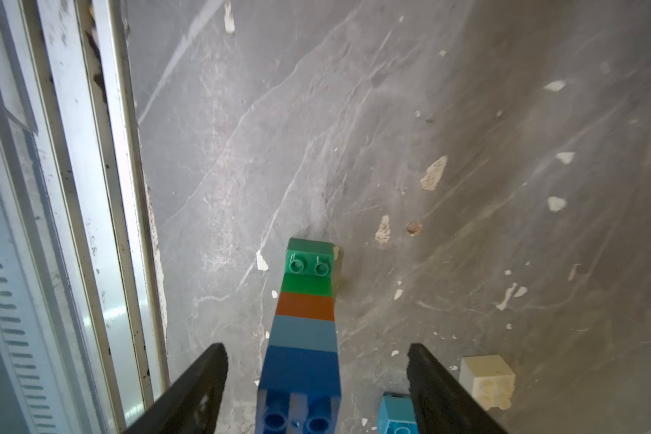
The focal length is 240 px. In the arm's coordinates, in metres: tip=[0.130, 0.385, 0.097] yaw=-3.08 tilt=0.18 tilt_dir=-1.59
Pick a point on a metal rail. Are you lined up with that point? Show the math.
Metal rail: pixel (107, 188)
Where the gripper would land: (312, 315)
Offset right in the image ≈ -0.137 m
Offset up in the image ≈ 0.048 m
Image right, in the arm's axes = (cos(yaw), sin(yaw)) = (cos(-3.08), sin(-3.08)) = (-0.998, -0.062)
Image up, in the arm's axes = (-sin(yaw), cos(yaw)) = (0.062, -0.998)
Move = offset right × image right + offset up × image up = -0.137 × (-0.998, -0.062) + 0.048 × (0.062, -0.998) = (0.140, -0.039) m
Goal = tip + move = (0.130, 0.385) + (0.140, -0.039) = (0.270, 0.346) m
Length of the move = √(0.140² + (-0.039)²) = 0.145 m
Lined up (within 0.02 m)? 0.145 ≥ 0.02, so no
